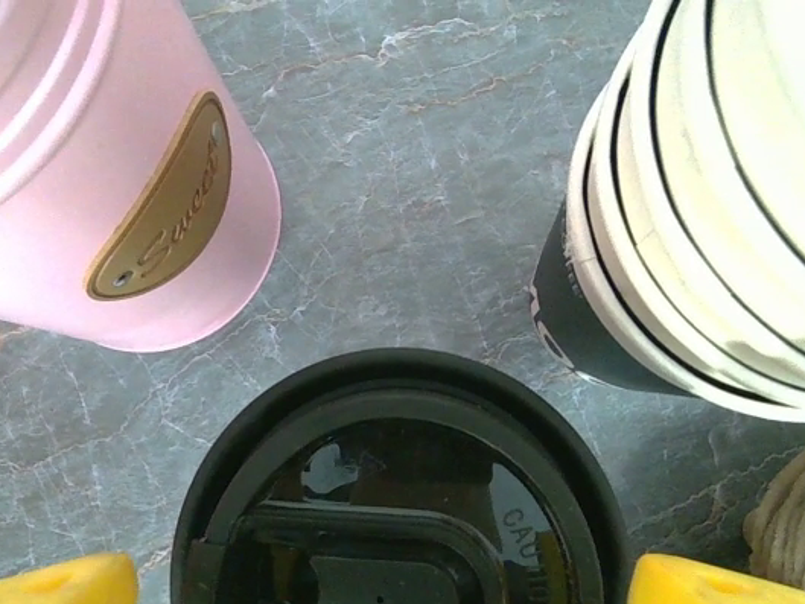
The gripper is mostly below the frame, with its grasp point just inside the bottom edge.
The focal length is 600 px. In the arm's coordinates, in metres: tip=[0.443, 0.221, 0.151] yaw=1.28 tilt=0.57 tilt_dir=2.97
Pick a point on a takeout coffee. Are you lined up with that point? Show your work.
Takeout coffee: at (393, 548)
Spot straight below the gripper: (389, 569)
Error right in the picture ≈ 0.001 m
Error up in the picture ≈ 0.003 m
Picture right, in the arm's axes = (cos(yaw), sin(yaw)) = (cos(1.28), sin(1.28)) = (0.287, 0.958)
Picture up, in the arm's axes = (-sin(yaw), cos(yaw)) = (-0.958, 0.287)
Move = error right × picture right + error up × picture up = 0.001 × (0.287, 0.958) + 0.003 × (-0.958, 0.287) = (-0.003, 0.002) m
Goal = tip + move = (0.443, 0.221) + (-0.003, 0.002) = (0.440, 0.223) m
Length of the move = √((-0.003)² + 0.002²) = 0.004 m
Lined up (within 0.02 m)? 0.004 < 0.02, so yes
